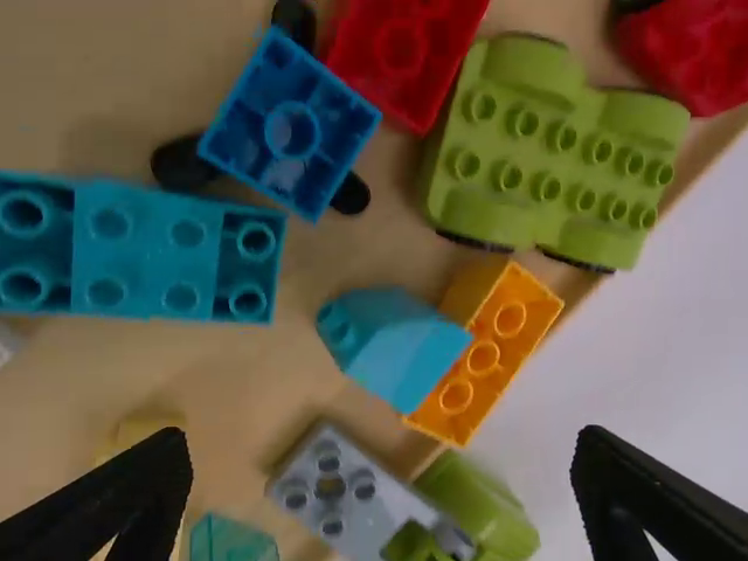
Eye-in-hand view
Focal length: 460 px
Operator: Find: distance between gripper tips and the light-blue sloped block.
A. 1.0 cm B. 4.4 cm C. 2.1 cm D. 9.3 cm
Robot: B.
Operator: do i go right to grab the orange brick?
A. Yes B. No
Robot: A.
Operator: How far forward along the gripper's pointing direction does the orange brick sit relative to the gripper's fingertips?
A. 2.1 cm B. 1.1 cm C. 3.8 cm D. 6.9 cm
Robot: D.
